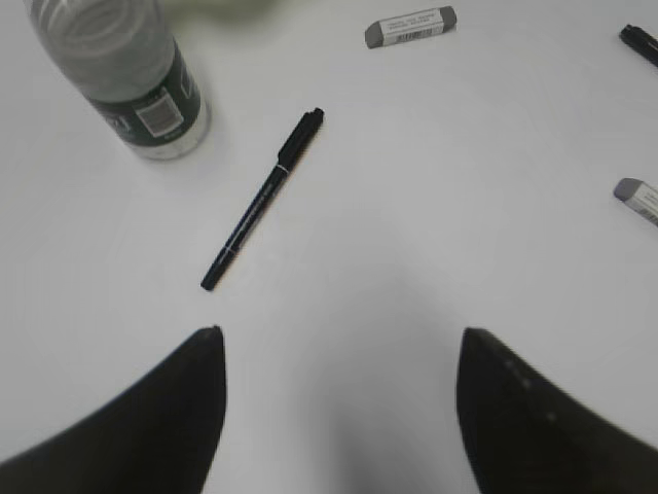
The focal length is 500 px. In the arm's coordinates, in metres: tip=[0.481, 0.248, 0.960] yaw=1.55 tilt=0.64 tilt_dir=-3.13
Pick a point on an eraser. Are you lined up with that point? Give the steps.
Eraser: at (428, 23)
Going straight down, the gripper lands at: (340, 372)
Offset right in the image ≈ 0.060 m
Offset up in the image ≈ 0.238 m
Image right, in the arm's axes = (cos(yaw), sin(yaw)) = (cos(1.55), sin(1.55)) = (0.021, 1.000)
Image up, in the arm's axes = (-sin(yaw), cos(yaw)) = (-1.000, 0.021)
Move = offset right * image right + offset up * image up = 0.060 * (0.021, 1.000) + 0.238 * (-1.000, 0.021) = (-0.237, 0.065) m
New position = tip + move = (0.481, 0.248) + (-0.237, 0.065) = (0.244, 0.313) m
Length of the move = sqrt((-0.237)^2 + 0.065^2) = 0.246 m
Lined up (within 0.02 m)? 0.246 >= 0.02, so no
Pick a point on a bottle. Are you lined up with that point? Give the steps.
Bottle: at (115, 48)
Going straight down, the gripper lands at: (340, 372)
Offset right in the image ≈ -0.109 m
Offset up in the image ≈ 0.150 m
Image right, in the arm's axes = (cos(yaw), sin(yaw)) = (cos(1.55), sin(1.55)) = (0.021, 1.000)
Image up, in the arm's axes = (-sin(yaw), cos(yaw)) = (-1.000, 0.021)
Move = offset right * image right + offset up * image up = -0.109 * (0.021, 1.000) + 0.150 * (-1.000, 0.021) = (-0.152, -0.106) m
New position = tip + move = (0.481, 0.248) + (-0.152, -0.106) = (0.329, 0.142) m
Length of the move = sqrt((-0.152)^2 + (-0.106)^2) = 0.185 m
Lined up (within 0.02 m)? 0.185 >= 0.02, so no
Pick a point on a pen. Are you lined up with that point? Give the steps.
Pen: at (306, 129)
Going straight down, the gripper lands at: (340, 372)
Offset right in the image ≈ -0.024 m
Offset up in the image ≈ 0.157 m
Image right, in the arm's axes = (cos(yaw), sin(yaw)) = (cos(1.55), sin(1.55)) = (0.021, 1.000)
Image up, in the arm's axes = (-sin(yaw), cos(yaw)) = (-1.000, 0.021)
Move = offset right * image right + offset up * image up = -0.024 * (0.021, 1.000) + 0.157 * (-1.000, 0.021) = (-0.158, -0.021) m
New position = tip + move = (0.481, 0.248) + (-0.158, -0.021) = (0.323, 0.227) m
Length of the move = sqrt((-0.158)^2 + (-0.021)^2) = 0.159 m
Lined up (within 0.02 m)? 0.159 >= 0.02, so no
